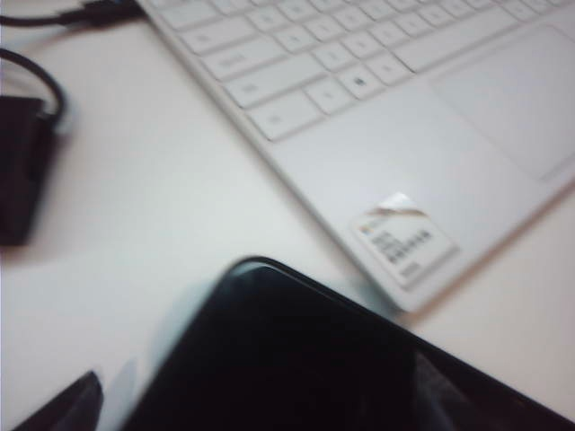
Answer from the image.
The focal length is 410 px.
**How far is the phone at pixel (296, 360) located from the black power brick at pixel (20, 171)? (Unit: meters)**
0.106 m

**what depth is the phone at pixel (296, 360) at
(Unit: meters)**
0.124 m

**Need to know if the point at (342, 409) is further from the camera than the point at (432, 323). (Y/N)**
N

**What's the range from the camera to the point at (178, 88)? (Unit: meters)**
0.183 m

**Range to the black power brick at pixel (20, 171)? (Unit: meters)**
0.131 m

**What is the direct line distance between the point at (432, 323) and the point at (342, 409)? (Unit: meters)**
0.047 m

